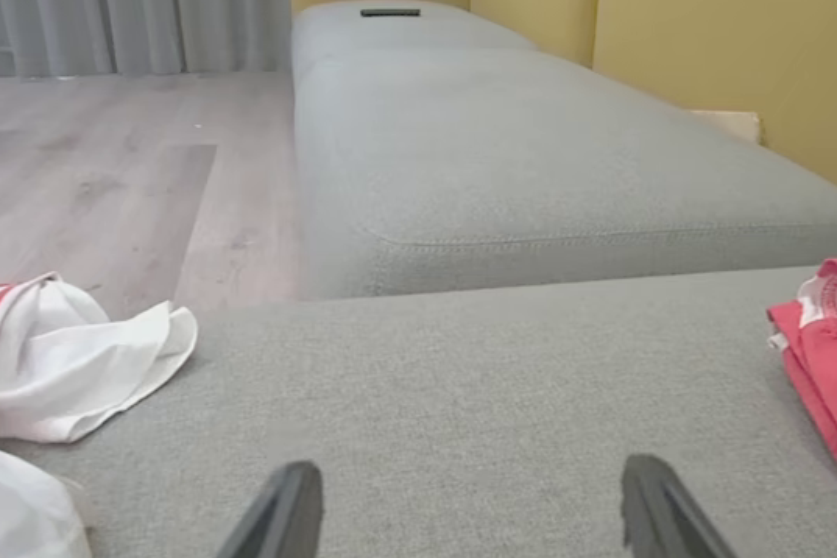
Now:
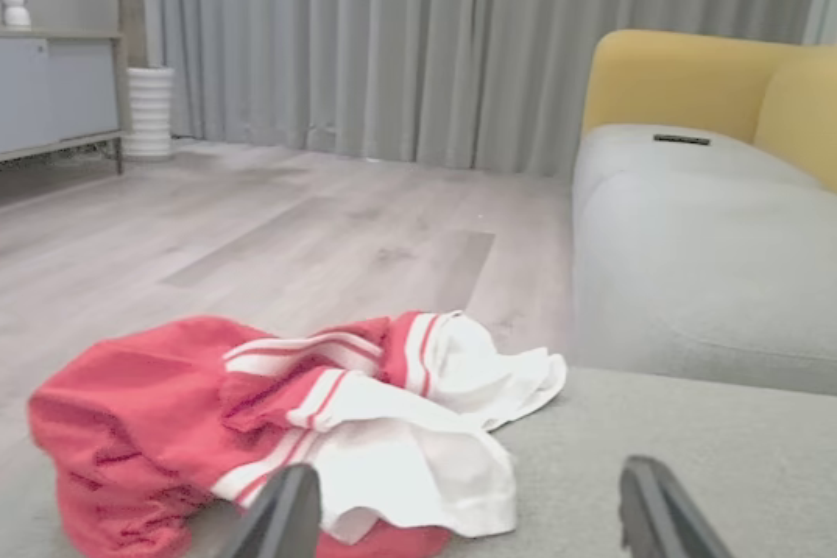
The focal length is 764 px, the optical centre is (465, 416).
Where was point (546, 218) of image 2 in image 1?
[273, 118]
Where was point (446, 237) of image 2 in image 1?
[160, 156]
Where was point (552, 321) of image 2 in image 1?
[290, 234]
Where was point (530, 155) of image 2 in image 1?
[246, 48]
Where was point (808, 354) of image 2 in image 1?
[516, 237]
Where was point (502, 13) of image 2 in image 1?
out of view
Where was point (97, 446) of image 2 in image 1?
out of view
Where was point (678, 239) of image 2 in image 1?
[377, 126]
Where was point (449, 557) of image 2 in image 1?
out of view
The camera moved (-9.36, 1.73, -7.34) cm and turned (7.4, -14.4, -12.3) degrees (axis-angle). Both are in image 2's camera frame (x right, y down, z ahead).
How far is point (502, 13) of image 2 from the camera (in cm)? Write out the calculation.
Match in image 1: out of view, so can't triangulate
Estimated depth ≈ 359.0 cm
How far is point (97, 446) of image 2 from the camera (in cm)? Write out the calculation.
Match in image 1: out of view, so can't triangulate
Estimated depth ≈ 31.1 cm
